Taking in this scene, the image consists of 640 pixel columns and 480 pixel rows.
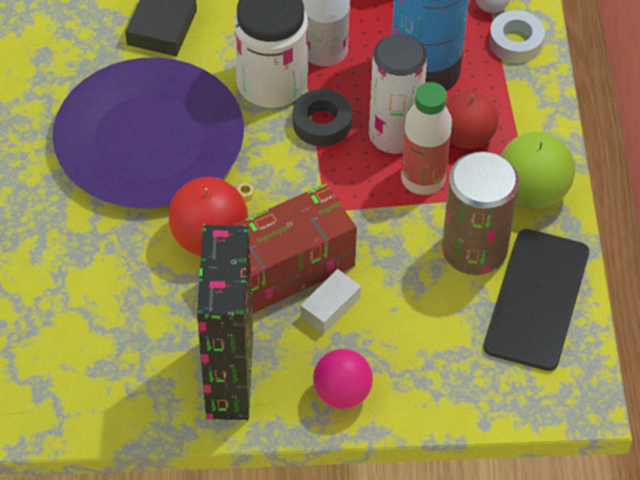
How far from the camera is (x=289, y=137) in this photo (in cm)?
190.9

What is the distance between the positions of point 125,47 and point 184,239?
11.60 inches

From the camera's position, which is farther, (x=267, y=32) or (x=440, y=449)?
(x=267, y=32)

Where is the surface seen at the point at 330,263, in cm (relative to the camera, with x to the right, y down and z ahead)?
(1.0, 2.3, 178.8)

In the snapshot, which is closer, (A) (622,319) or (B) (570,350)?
(B) (570,350)

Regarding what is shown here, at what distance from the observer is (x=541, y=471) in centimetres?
272.2

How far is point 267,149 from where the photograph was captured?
6.231 ft

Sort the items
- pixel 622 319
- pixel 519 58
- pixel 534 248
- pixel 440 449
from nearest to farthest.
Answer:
pixel 440 449
pixel 534 248
pixel 519 58
pixel 622 319

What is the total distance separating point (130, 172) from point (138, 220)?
0.191ft

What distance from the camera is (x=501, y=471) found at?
2721 millimetres

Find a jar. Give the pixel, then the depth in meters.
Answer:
[271,51], 1.848 meters

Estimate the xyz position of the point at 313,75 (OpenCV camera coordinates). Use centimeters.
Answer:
(-0.7, -17.5, 195.5)

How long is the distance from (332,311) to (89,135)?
336 millimetres

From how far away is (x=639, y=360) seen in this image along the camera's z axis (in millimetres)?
2832

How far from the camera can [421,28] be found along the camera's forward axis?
185.3cm

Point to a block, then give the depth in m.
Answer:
[330, 301], 1.768 m

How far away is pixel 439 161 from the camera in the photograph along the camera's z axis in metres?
1.827

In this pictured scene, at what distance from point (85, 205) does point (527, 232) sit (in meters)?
0.446

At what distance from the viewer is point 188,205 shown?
1773mm
